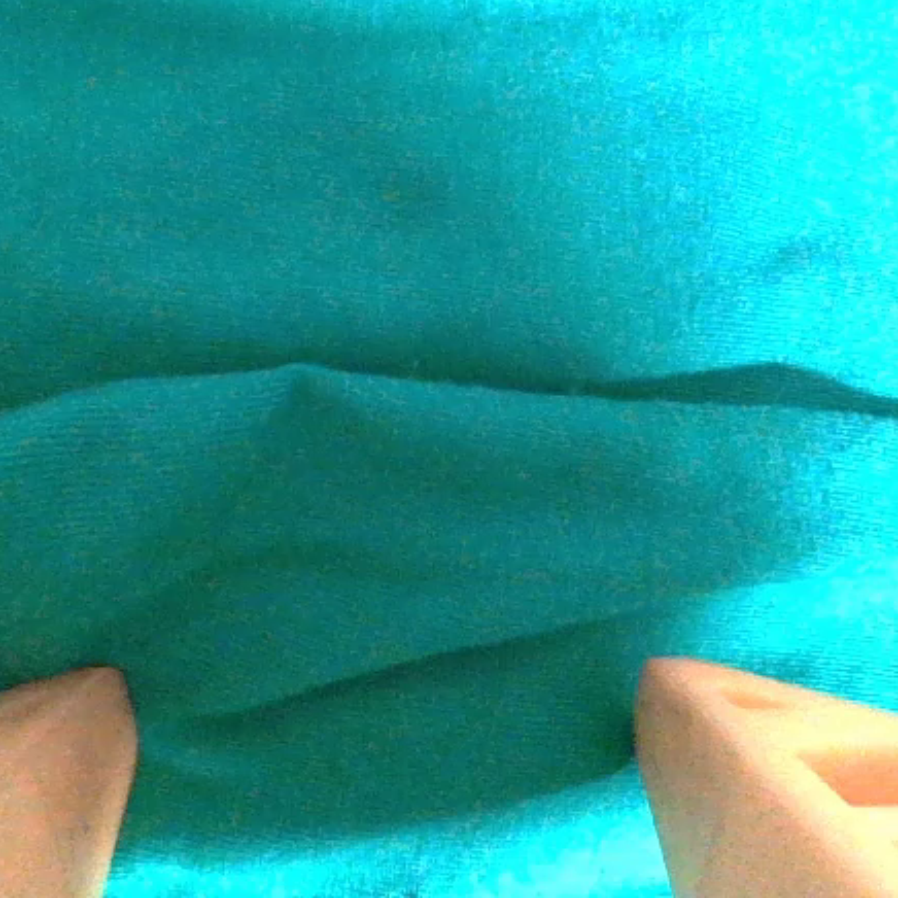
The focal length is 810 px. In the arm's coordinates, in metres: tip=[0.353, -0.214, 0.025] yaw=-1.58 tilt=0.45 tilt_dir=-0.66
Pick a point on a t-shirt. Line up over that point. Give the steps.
T-shirt: pixel (359, 528)
Going straight down, the gripper lands at: (380, 698)
Error right in the picture ~ -0.003 m
Error up in the picture ~ 0.022 m
Picture right, in the arm's axes = (cos(yaw), sin(yaw)) = (cos(-1.58), sin(-1.58)) = (-0.009, -1.000)
Picture up, in the arm's axes = (-sin(yaw), cos(yaw)) = (1.000, -0.009)
Move = error right * picture right + error up * picture up = -0.003 * (-0.009, -1.000) + 0.022 * (1.000, -0.009) = (0.022, 0.003) m
Target = tip + move = (0.353, -0.214) + (0.022, 0.003) = (0.375, -0.211) m
Distance to move = sqrt(0.022**2 + 0.003**2) = 0.022 m
Lined up already (within 0.02 m)? 0.022 >= 0.02, so no
